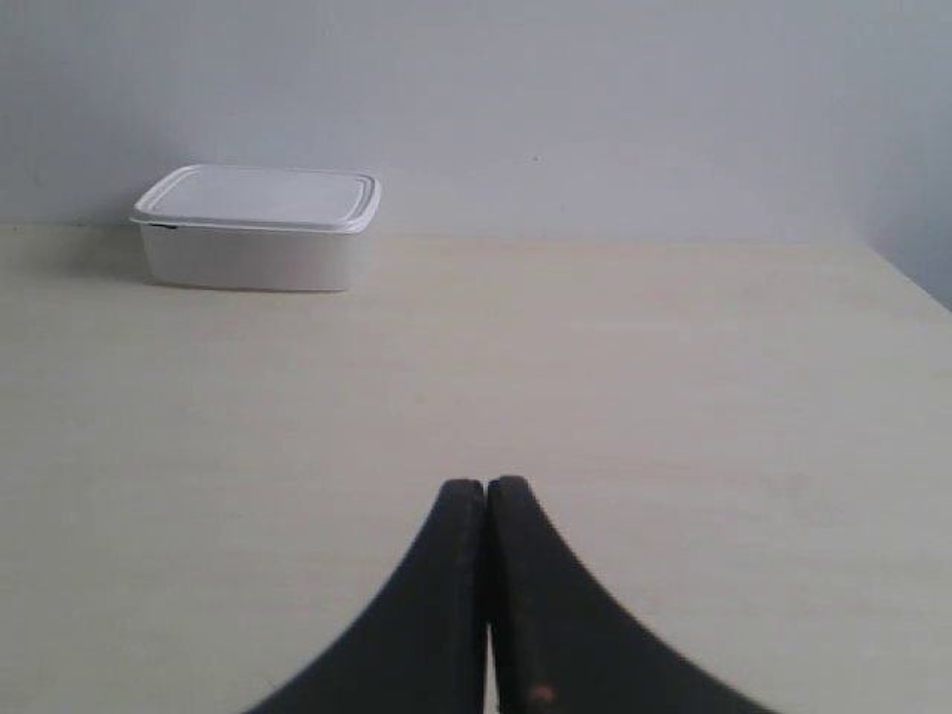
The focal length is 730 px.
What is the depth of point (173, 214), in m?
0.571
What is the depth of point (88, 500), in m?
0.391
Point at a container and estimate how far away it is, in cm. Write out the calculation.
Position in the image: (223, 226)
Edges: (134, 223), (364, 233)
Apparent size = sqrt((364 - 134)**2 + (233 - 223)**2) = 230 px
Actual size ~ 17.7 cm
Distance = focal length * actual size / apparent size = 730 * 17.7 / 230 = 56.2 cm
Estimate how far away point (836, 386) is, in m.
0.508
